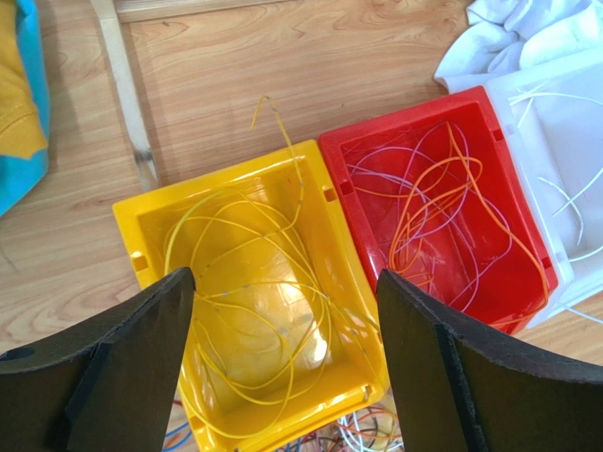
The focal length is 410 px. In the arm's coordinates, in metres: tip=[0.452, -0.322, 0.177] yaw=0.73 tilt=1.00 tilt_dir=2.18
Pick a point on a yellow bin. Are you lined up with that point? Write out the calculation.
Yellow bin: at (285, 303)
Going straight down, the gripper lands at: (244, 278)
Gap right in the image: about 0.031 m
Gap up in the image: about -0.018 m
Image right, in the arm's axes = (cos(yaw), sin(yaw)) = (cos(0.73), sin(0.73)) = (0.745, 0.667)
Image up, in the arm's axes = (-sin(yaw), cos(yaw)) = (-0.667, 0.745)
Move = gap right * image right + gap up * image up = 0.031 * (0.745, 0.667) + (-0.018) * (-0.667, 0.745) = (0.035, 0.007) m
Target = tip + move = (0.452, -0.322) + (0.035, 0.007) = (0.487, -0.315) m
Distance to move = sqrt(0.035^2 + 0.007^2) = 0.036 m
Lined up (within 0.02 m)? 0.036 >= 0.02, so no
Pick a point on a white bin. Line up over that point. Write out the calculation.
White bin: at (573, 134)
Going straight down, the gripper lands at: (244, 278)
Gap right in the image: about 0.266 m
Gap up in the image: about 0.123 m
Image right, in the arm's axes = (cos(yaw), sin(yaw)) = (cos(0.73), sin(0.73)) = (0.745, 0.667)
Image up, in the arm's axes = (-sin(yaw), cos(yaw)) = (-0.667, 0.745)
Move = gap right * image right + gap up * image up = 0.266 * (0.745, 0.667) + 0.123 * (-0.667, 0.745) = (0.116, 0.269) m
Target = tip + move = (0.452, -0.322) + (0.116, 0.269) = (0.568, -0.053) m
Distance to move = sqrt(0.116^2 + 0.269^2) = 0.293 m
Lined up already (within 0.02 m)? 0.293 >= 0.02, so no
